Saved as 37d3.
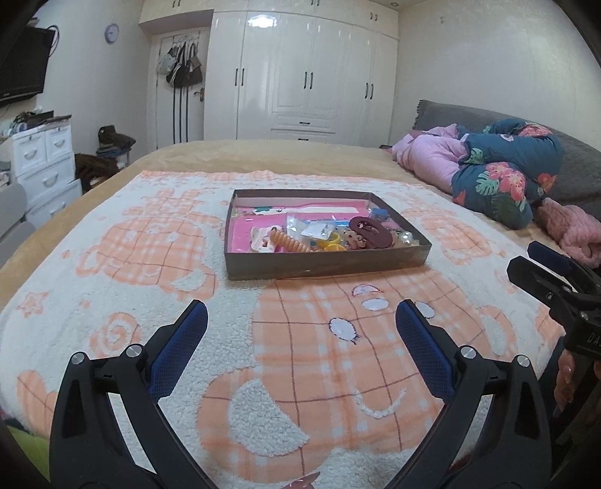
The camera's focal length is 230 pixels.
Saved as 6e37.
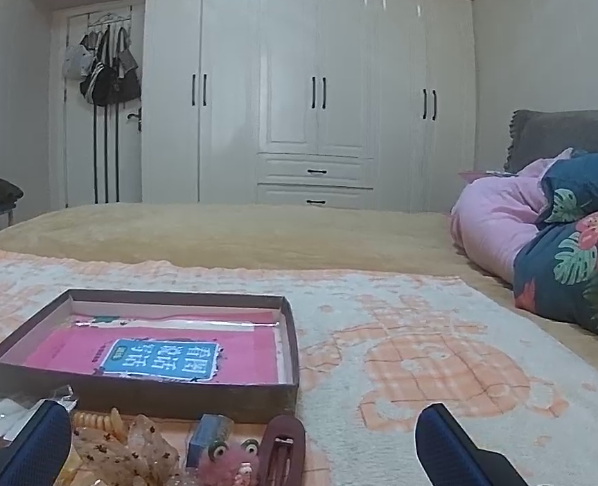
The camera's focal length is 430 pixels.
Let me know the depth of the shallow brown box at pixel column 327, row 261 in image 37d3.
11.2 inches
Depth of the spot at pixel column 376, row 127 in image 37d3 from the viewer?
105.3 inches
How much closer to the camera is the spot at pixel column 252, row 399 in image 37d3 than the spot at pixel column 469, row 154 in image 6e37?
109.6 inches
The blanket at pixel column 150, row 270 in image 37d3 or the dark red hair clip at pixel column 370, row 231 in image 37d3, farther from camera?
the dark red hair clip
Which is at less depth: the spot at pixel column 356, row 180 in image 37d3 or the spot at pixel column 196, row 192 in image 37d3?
the spot at pixel column 196, row 192 in image 37d3
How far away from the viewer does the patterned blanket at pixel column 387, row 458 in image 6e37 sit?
11.4 inches
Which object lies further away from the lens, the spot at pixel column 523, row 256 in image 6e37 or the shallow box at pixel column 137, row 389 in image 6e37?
the spot at pixel column 523, row 256 in image 6e37
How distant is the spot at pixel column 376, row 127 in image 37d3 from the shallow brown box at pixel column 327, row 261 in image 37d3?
117.3 inches
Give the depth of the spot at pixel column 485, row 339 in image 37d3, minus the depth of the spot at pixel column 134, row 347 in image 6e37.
-10.2 inches
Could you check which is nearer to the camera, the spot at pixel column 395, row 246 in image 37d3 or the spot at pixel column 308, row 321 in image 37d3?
the spot at pixel column 308, row 321 in image 37d3
